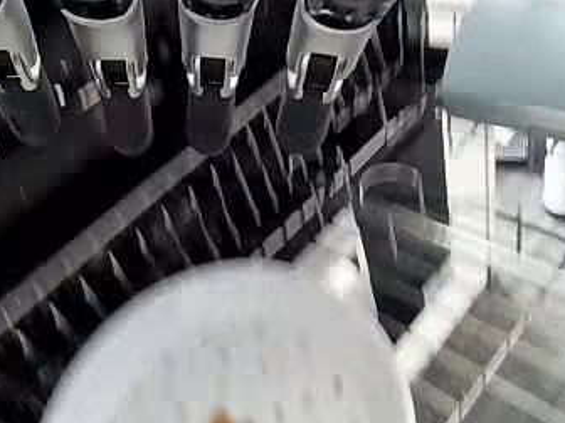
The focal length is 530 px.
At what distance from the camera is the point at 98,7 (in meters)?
0.10

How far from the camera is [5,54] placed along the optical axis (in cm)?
10.3

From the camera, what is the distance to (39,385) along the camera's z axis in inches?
11.13

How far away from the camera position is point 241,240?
34.2 cm

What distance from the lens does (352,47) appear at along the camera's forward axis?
10.8cm

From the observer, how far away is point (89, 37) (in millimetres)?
109

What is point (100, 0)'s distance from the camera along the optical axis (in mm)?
93

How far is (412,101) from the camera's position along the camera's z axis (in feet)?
1.28

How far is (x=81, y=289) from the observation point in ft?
0.92
